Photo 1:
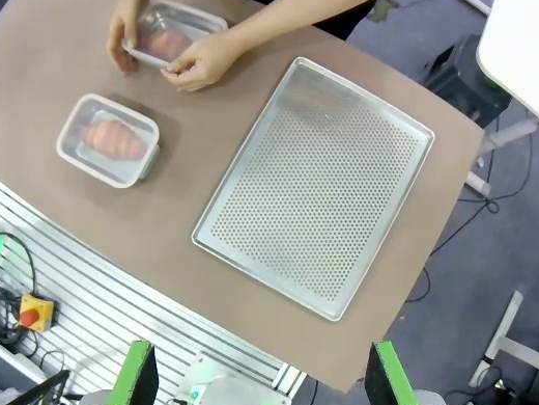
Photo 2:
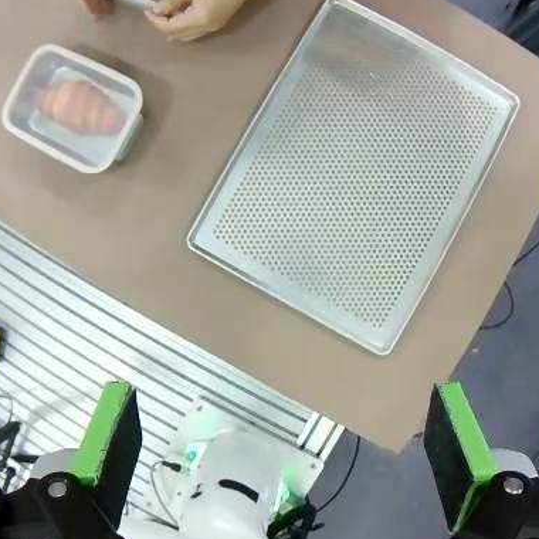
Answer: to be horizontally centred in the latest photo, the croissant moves right.
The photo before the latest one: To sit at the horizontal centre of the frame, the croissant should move right.
